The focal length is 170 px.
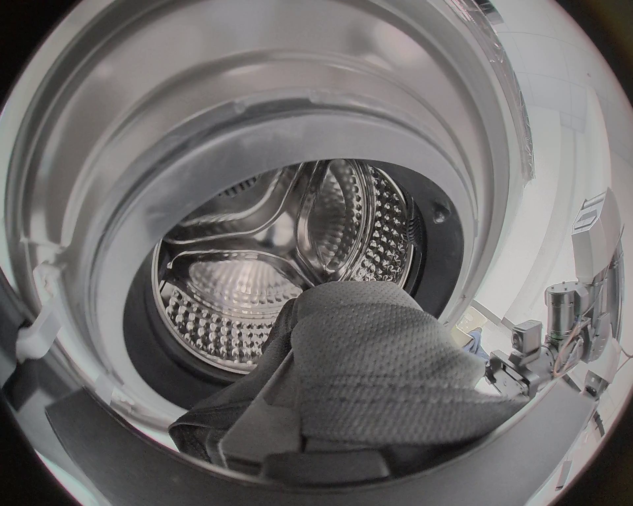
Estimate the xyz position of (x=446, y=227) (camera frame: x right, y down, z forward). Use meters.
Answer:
(0.105, -0.020, 0.117)

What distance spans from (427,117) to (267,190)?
0.962 feet

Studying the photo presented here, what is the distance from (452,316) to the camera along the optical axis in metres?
0.208

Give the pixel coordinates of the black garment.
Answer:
(370, 370)

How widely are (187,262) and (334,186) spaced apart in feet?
1.206

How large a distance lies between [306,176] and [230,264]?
0.248 m

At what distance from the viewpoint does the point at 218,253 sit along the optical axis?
13.03 inches

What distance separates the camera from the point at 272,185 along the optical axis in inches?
12.08

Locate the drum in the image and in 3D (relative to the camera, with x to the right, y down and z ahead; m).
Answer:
[264,264], at (-0.116, 0.028, 0.379)

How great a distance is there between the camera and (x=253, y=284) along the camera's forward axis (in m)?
0.392

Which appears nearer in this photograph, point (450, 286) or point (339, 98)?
point (339, 98)

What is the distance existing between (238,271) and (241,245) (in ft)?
0.226

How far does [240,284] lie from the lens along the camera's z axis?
380 mm

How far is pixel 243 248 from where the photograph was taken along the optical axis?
342mm

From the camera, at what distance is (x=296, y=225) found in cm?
35.7

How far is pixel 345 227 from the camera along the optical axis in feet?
1.400

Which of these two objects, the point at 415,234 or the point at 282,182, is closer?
the point at 415,234

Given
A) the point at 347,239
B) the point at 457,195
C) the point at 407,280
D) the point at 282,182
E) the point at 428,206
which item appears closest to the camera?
the point at 457,195

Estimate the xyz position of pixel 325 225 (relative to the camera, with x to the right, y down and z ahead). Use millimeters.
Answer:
(23, -64, 405)
